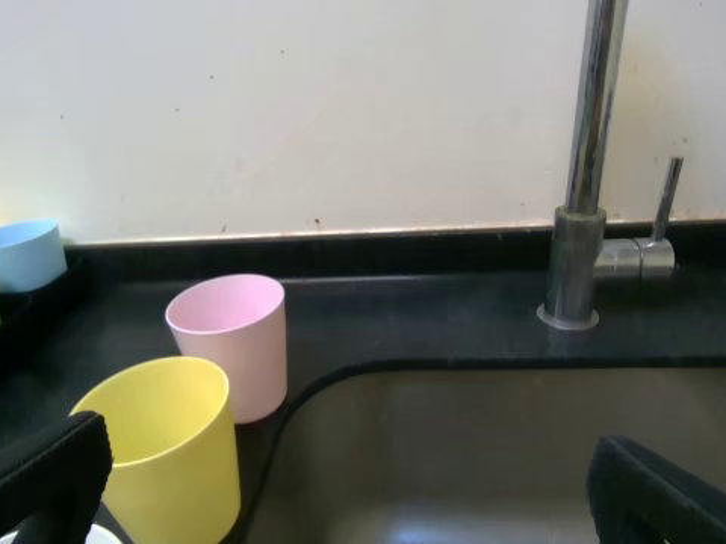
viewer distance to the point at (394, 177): 0.533 metres
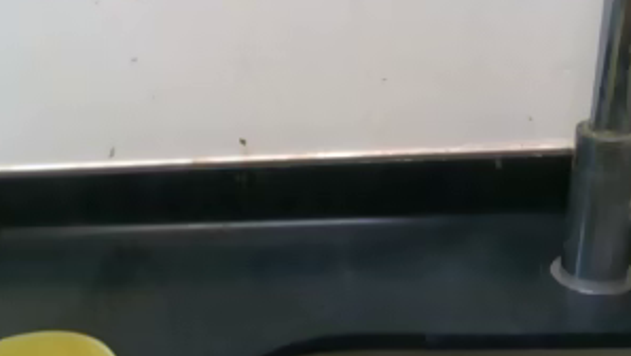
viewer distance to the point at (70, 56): 0.541 metres
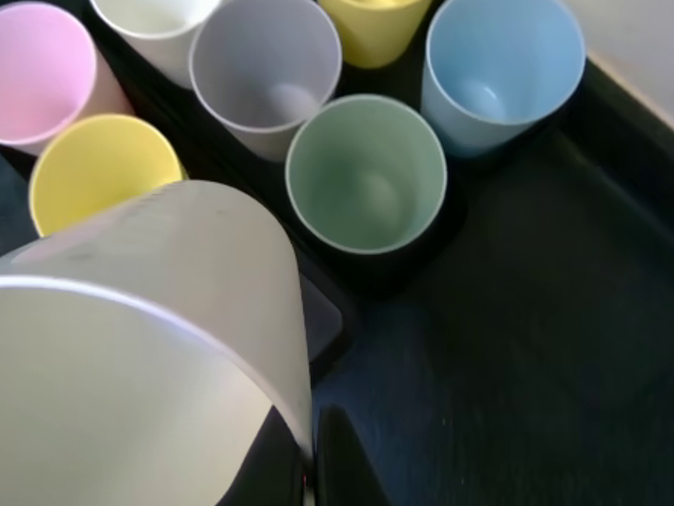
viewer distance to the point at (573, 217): 0.354 metres
